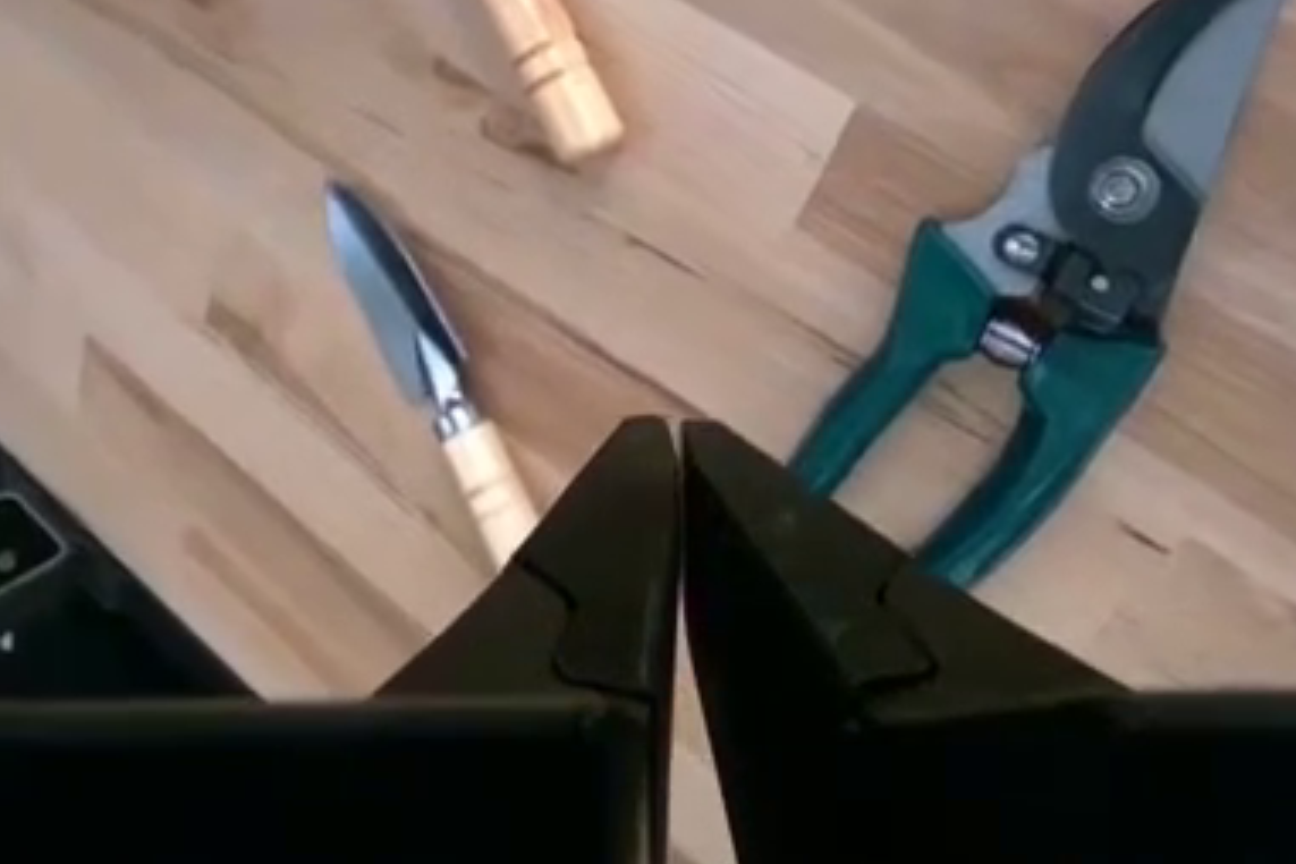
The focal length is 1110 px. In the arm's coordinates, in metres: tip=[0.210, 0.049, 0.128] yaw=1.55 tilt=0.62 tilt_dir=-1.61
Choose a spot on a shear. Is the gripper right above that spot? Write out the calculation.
Shear: at (1035, 284)
Spot straight below the gripper: (1049, 178)
Error right in the picture: about 0.000 m
Error up in the picture: about -0.020 m
Picture right, in the arm's axes = (cos(yaw), sin(yaw)) = (cos(1.55), sin(1.55)) = (0.021, 1.000)
Picture up, in the arm's axes = (-sin(yaw), cos(yaw)) = (-1.000, 0.021)
Move = error right * picture right + error up * picture up = 0.000 * (0.021, 1.000) + (-0.020) * (-1.000, 0.021) = (0.020, 0.000) m
Goal = tip + move = (0.210, 0.049) + (0.020, 0.000) = (0.230, 0.049) m
Length of the move = sqrt(0.020^2 + 0.000^2) = 0.02000 m
Lined up (within 0.02 m)? 0.02000 >= 0.02, so no
